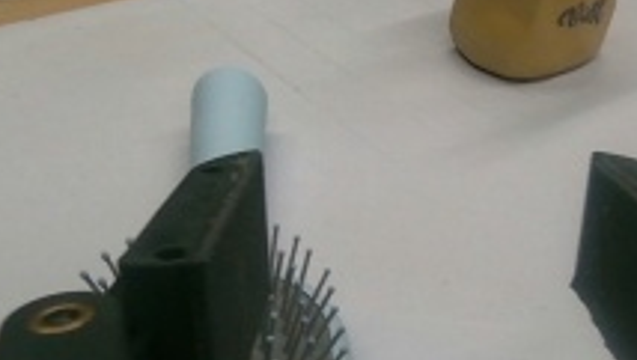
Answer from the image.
Am I right that the surface at x=492, y=209 is closer to the camera than the surface at x=311, y=46, or not? Yes.
Am I right that the surface at x=498, y=275 is closer to the camera than the surface at x=266, y=105, or not? Yes.
Am I right that the surface at x=632, y=293 is closer to the camera than the surface at x=534, y=284, or not? Yes.
Check whether the distance from the camera to the surface at x=388, y=301 is below 49 centimeters. Yes.
